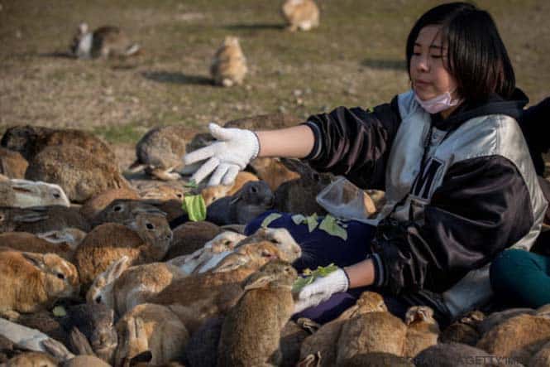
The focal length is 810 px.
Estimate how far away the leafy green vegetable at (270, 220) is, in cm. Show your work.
Edges: (261, 227), (279, 213)
Actual size ≈ 12.9 cm
Size in the image = sqrt((279 - 261)^2 + (227 - 213)^2) = 23 px
Distance = focal length * actual size / size in the image = 810 * 12.9 / 23 = 454.3 cm
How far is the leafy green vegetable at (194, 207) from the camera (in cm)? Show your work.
Edges: (194, 194), (194, 221)
Actual size ≈ 16.4 cm
Size in the image = 221 - 194 = 27 px
Distance = focal length * actual size / size in the image = 810 * 16.4 / 27 = 492.0 cm
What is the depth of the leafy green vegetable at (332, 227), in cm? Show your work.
Edges: (320, 221), (347, 237)
Actual size ≈ 16.4 cm
Size in the image = sqrt((347 - 320)^2 + (237 - 221)^2) = 31 px
Distance = focal length * actual size / size in the image = 810 * 16.4 / 31 = 428.5 cm
